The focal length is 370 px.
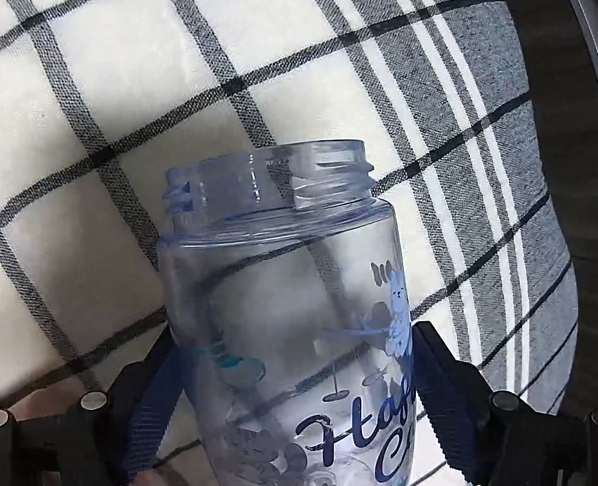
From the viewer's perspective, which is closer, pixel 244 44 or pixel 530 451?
pixel 530 451

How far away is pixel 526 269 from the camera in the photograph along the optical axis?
0.614 feet

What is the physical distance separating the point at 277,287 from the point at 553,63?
0.56 meters

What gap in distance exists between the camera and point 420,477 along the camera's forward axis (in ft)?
0.62

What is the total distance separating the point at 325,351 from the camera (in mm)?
80

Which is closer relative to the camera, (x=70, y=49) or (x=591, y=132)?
(x=70, y=49)

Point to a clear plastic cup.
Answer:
(294, 330)

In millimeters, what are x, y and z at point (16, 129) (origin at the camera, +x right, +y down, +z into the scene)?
(-99, -39, 94)

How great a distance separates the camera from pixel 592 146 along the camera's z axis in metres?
0.39

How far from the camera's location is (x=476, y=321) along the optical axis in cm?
17.8

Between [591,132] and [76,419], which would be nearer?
[76,419]

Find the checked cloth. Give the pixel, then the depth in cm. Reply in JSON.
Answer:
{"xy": [57, 63], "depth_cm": 9.6}

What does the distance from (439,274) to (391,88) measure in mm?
87

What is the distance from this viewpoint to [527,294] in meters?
0.19

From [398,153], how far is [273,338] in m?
0.10

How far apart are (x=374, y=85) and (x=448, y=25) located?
6.1cm

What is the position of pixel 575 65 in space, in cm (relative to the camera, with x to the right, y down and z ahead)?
(38.8, -24.4, 35.4)

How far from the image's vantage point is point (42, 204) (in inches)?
4.06

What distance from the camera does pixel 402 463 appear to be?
94mm
